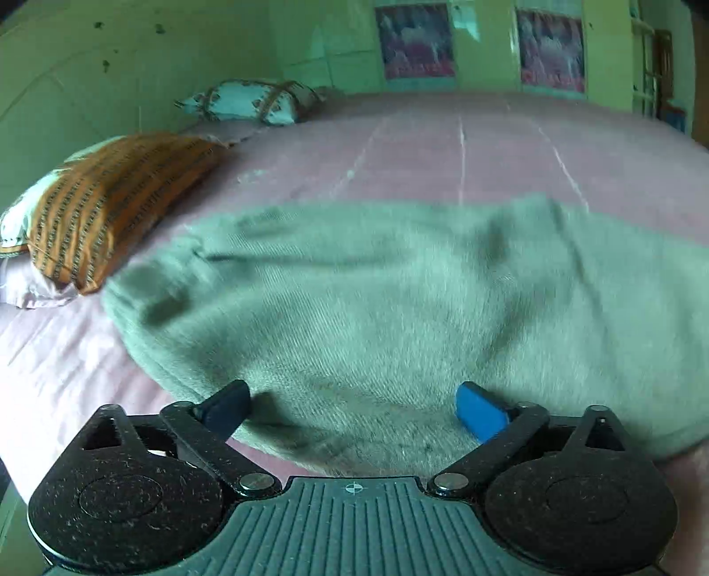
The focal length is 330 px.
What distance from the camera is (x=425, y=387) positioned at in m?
0.15

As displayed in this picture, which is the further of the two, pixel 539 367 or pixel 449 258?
pixel 449 258

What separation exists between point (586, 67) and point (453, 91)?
1077mm

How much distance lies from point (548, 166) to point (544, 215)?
0.665ft

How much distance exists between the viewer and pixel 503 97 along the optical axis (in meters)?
0.82

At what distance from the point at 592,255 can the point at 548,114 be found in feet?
2.19

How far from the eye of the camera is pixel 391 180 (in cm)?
37.4

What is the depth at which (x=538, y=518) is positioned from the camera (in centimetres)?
4.7

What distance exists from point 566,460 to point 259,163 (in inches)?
22.90

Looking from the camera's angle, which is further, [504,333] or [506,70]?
[506,70]

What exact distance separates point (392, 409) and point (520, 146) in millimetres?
471

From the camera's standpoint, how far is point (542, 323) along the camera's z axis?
0.17 metres

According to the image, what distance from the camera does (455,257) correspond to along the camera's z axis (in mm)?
194

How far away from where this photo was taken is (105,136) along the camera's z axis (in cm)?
65.2

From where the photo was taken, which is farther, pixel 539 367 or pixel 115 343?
pixel 115 343

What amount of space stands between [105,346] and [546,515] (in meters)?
0.30

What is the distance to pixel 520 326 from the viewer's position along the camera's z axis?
167 mm

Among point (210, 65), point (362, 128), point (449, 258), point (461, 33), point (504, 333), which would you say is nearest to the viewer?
point (504, 333)

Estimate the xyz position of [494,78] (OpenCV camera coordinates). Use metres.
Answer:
(0.744, -1.221, 1.346)

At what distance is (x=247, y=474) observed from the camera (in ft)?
0.21

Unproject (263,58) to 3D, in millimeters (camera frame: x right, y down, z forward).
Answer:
(-496, -1344, 1372)

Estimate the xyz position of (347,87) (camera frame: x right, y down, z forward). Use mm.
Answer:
(-44, -1248, 1593)

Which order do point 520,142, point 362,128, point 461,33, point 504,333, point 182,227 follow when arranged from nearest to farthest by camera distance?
1. point 504,333
2. point 182,227
3. point 520,142
4. point 362,128
5. point 461,33
